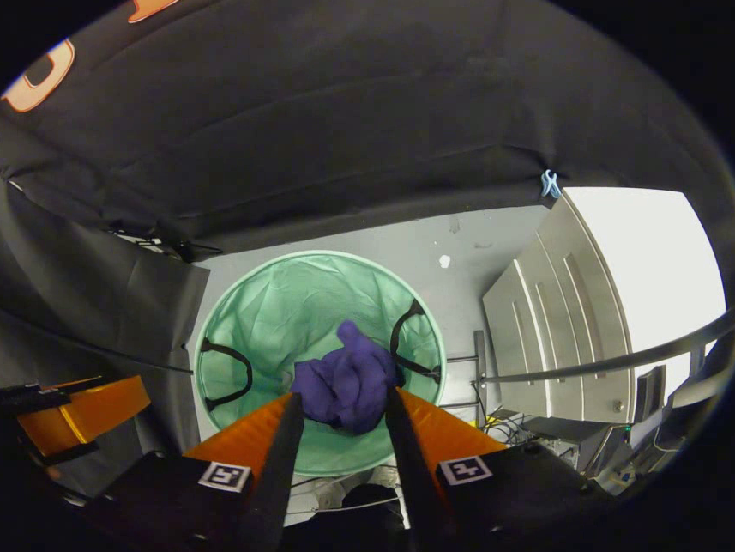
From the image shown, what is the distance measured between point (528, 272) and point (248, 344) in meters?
0.622

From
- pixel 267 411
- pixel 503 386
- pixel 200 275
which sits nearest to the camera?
pixel 267 411

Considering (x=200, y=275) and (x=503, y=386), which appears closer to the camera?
(x=503, y=386)

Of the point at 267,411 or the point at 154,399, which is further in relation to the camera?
the point at 154,399

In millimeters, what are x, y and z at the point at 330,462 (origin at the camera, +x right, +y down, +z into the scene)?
(-46, 322, 327)

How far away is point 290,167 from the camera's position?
720 millimetres

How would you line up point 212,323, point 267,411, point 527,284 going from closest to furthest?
point 267,411 < point 212,323 < point 527,284

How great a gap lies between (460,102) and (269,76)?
0.479m

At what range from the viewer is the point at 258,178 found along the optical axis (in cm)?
73.0

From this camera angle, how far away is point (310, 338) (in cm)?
72.7

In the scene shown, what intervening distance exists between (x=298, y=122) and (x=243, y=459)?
2.362 feet

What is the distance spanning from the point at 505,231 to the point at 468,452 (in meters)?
1.126

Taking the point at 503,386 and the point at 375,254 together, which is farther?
the point at 375,254

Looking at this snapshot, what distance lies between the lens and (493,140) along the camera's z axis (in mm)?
713

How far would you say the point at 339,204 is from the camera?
94.8cm

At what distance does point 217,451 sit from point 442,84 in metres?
0.790

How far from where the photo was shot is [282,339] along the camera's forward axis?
2.024ft

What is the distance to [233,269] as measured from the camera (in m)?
1.091

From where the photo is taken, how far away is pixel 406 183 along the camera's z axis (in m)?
0.889

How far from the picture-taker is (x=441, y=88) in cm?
51.8

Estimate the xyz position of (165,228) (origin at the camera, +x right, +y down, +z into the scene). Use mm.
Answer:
(-763, -214, 834)

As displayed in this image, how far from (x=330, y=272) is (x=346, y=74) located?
1.653 feet

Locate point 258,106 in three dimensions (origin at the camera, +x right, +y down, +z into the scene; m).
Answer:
(-0.235, -0.449, 0.486)
